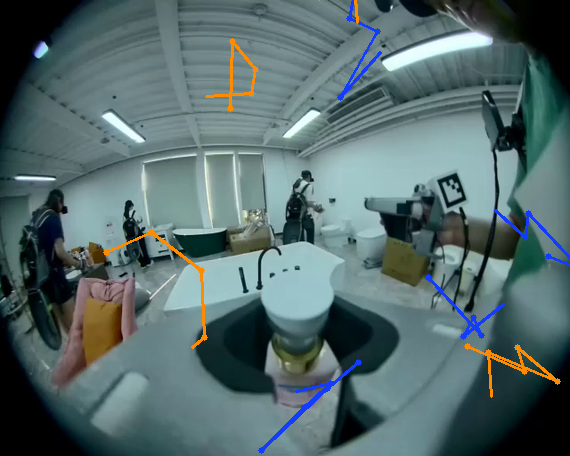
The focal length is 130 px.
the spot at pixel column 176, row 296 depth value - 2.7 feet
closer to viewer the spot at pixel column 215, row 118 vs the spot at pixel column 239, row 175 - the spot at pixel column 215, row 118
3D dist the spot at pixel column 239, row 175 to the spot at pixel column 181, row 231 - 6.9 feet
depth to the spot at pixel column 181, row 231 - 9.0 feet
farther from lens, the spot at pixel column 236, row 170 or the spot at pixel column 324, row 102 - the spot at pixel column 236, row 170
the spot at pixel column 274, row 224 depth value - 13.6 feet
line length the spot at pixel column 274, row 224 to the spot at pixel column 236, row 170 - 6.2 feet
